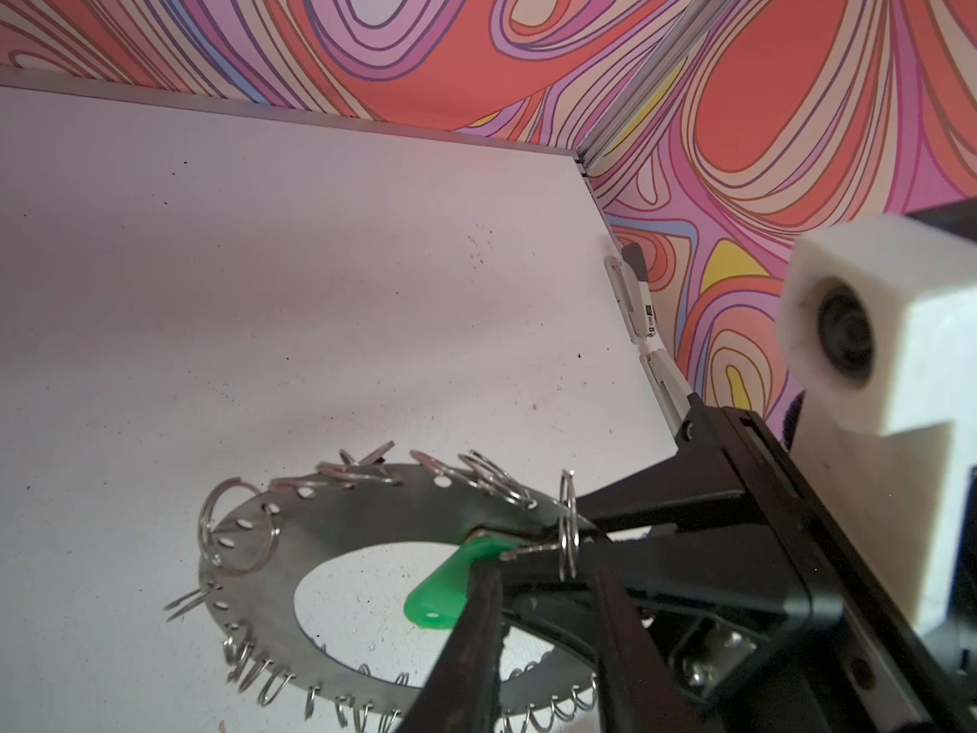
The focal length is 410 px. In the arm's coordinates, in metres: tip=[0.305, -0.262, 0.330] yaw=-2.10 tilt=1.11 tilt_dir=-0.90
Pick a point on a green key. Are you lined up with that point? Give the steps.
Green key: at (443, 590)
Where the gripper would land, going straight down: (517, 594)
Offset right in the picture ≈ -0.009 m
Offset up in the picture ≈ 0.002 m
Picture right, in the arm's axes = (cos(yaw), sin(yaw)) = (cos(-2.10), sin(-2.10)) = (-0.505, -0.863)
Picture up, in the arm's axes = (-sin(yaw), cos(yaw)) = (0.863, -0.505)
Move = offset right * picture right + offset up * picture up = -0.009 * (-0.505, -0.863) + 0.002 * (0.863, -0.505) = (0.006, 0.007) m
Goal = tip + move = (0.305, -0.262) + (0.006, 0.007) = (0.311, -0.255) m
Distance to move = sqrt(0.006^2 + 0.007^2) = 0.009 m
Lined up (within 0.02 m)? 0.009 < 0.02, so yes
